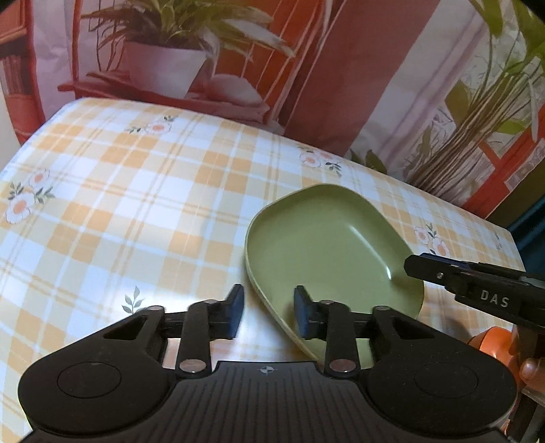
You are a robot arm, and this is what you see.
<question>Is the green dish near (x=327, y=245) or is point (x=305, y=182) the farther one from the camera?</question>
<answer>Point (x=305, y=182) lies farther out.</answer>
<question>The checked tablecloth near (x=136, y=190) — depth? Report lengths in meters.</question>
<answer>The camera is 0.203 m from the checked tablecloth near (x=136, y=190).</answer>
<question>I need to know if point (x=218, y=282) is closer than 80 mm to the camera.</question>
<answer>Nope</answer>
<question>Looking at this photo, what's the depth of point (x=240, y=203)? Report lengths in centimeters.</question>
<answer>22.7 cm or so.</answer>
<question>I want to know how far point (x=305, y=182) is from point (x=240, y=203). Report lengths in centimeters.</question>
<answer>They're about 8.0 cm apart.</answer>
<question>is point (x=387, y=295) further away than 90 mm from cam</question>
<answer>Yep</answer>
